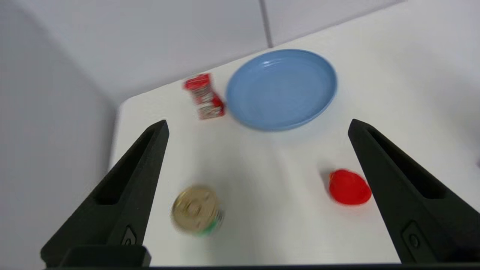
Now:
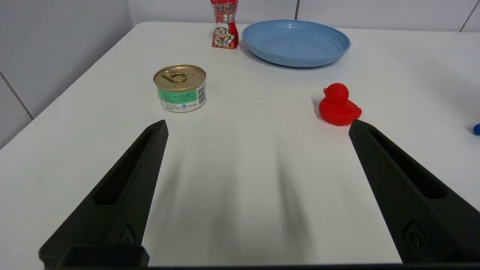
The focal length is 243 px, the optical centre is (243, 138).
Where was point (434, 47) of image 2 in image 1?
[423, 31]
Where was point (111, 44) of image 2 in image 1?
[109, 144]
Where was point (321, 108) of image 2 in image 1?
[331, 191]
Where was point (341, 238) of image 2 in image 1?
out of view
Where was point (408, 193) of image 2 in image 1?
on the gripper
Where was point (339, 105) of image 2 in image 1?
[348, 188]
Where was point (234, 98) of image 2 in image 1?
[247, 196]
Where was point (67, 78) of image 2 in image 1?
hidden
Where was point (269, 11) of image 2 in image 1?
[241, 46]
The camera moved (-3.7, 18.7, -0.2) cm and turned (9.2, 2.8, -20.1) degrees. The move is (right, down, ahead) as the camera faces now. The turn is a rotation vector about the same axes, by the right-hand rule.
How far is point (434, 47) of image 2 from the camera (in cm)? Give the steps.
In image 1: (423, 31)
Lens distortion: small
Corrected for the turn = (423, 31) rotated by (-9.2, -2.8, 20.1) degrees = (417, 137)
Disparity in y = 137 - 47 = 90 px
Pixels from centre = 137 - 138 = -1 px
Depth = (focal length * move down - pixels from centre * move ahead) / disparity = (243 * 18.7 - (-1) * (-0.2)) / 90 = (4544.1 - 0.2) / 90 = 4543.9 / 90 = 50.5 cm
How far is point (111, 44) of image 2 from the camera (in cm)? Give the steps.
In image 1: (109, 144)
Lens distortion: small
Corrected for the turn = (109, 144) rotated by (-9.2, -2.8, 20.1) degrees = (93, 133)
Disparity in y = 133 - 44 = 89 px
Pixels from centre = 133 - 138 = -5 px
Depth = (focal length * move down - pixels from centre * move ahead) / disparity = (243 * 18.7 - (-5) * (-0.2)) / 89 = (4544.1 - 1) / 89 = 4543.1 / 89 = 51.0 cm
